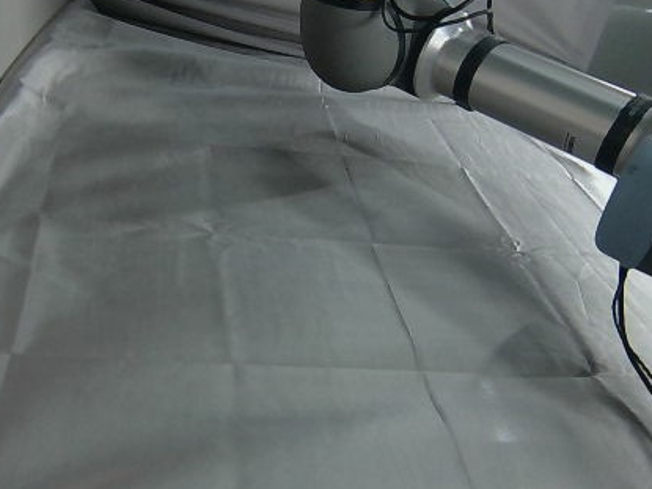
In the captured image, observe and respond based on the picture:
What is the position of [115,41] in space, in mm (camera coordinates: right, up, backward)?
(-344, 332, -1165)

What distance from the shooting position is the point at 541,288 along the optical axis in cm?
87.3

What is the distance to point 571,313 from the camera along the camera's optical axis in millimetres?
842

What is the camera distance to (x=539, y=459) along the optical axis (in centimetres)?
63.4

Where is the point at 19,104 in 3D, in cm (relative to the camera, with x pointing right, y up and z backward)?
(-38.3, 17.6, -88.0)

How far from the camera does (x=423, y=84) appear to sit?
0.952 meters

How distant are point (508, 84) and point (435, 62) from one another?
95 mm

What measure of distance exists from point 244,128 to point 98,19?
0.384m

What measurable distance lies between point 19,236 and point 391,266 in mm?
408

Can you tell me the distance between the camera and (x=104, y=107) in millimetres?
991

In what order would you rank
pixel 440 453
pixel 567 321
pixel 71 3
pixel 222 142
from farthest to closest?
pixel 71 3
pixel 222 142
pixel 567 321
pixel 440 453

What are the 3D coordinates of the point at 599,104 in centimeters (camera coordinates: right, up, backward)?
(30.4, 15.6, -84.4)

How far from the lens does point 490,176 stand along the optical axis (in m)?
1.095

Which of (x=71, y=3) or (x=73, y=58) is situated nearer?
(x=73, y=58)

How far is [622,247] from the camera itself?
0.745 m

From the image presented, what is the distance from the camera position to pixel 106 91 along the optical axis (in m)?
1.026

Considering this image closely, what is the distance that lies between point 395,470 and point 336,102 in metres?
0.748

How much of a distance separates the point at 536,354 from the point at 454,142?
49.7 cm

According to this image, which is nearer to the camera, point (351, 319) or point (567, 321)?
point (351, 319)

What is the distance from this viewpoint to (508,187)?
1.078 m

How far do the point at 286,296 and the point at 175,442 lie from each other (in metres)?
0.230

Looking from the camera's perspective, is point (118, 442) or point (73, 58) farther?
point (73, 58)

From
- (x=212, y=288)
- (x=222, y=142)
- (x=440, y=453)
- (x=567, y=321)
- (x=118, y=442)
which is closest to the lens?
(x=118, y=442)
